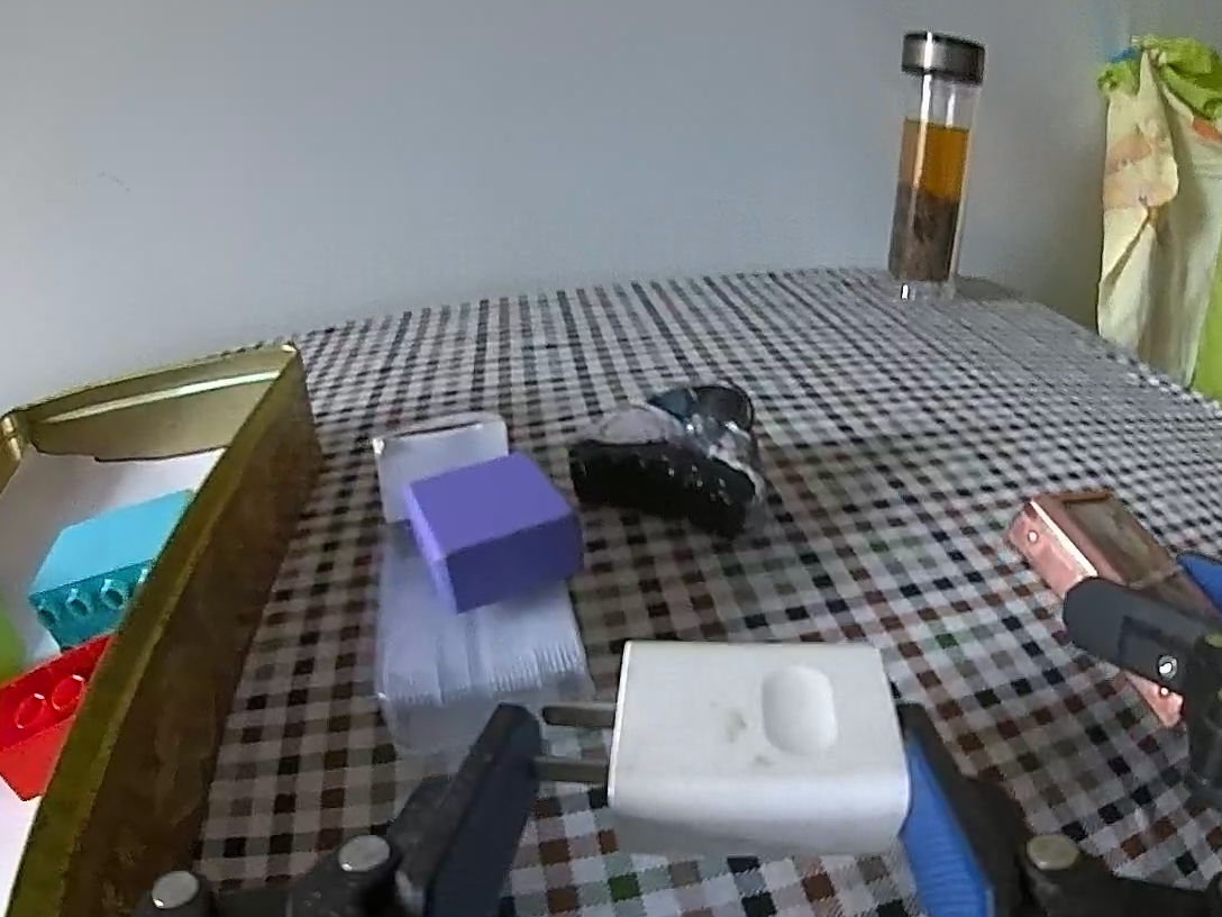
Depth of the purple block from the viewer? In centimetres, please. Answer in JSON.
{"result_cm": 16.0}
How wide does the purple block measure? In centimetres, please. Answer in JSON.
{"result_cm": 3.8}
In three-dimensional space, how far apart are the purple block at (493,527) and the gold tin at (181,689)? In centimetres, please. Answer in JSON.
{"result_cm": 9.4}
